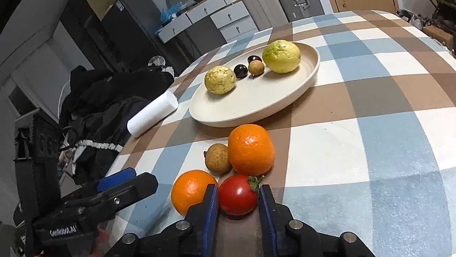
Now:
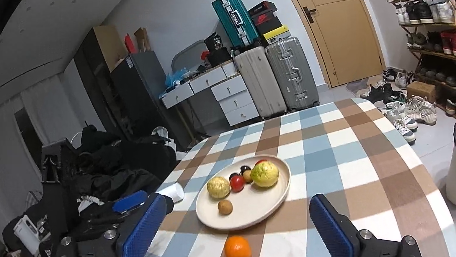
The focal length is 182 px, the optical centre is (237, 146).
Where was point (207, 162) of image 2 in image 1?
[206, 69]
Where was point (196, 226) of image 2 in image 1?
[191, 134]
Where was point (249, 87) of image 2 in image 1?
[252, 13]
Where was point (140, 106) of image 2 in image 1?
[136, 46]
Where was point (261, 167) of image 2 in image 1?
[277, 44]
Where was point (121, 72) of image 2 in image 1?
[111, 17]
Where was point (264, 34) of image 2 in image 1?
out of view
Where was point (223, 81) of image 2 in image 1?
[223, 8]
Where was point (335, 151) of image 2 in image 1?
[366, 43]
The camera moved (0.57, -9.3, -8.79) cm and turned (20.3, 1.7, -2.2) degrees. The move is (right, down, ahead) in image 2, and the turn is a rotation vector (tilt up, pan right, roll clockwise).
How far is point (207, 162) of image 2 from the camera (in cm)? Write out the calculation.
Match in image 1: (206, 69)
Lens distortion: too large to triangulate
Depth ≈ 59.7 cm
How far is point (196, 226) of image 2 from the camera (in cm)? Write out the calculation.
Match in image 1: (191, 134)
Lens distortion: too large to triangulate
Depth ≈ 34.3 cm
